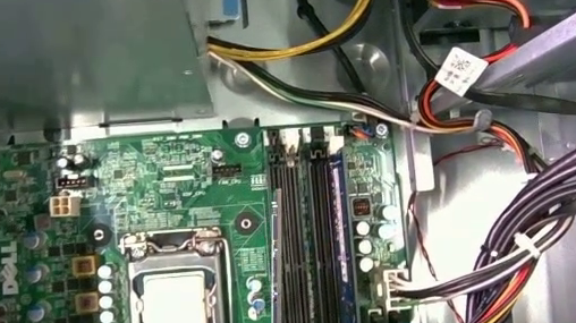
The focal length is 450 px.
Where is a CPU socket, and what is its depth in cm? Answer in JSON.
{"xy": [178, 268], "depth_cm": 22.4}
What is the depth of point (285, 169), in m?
0.227
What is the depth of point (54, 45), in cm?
13.4
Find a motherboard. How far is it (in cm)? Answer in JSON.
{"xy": [110, 277], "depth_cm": 22.5}
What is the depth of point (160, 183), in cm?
23.2
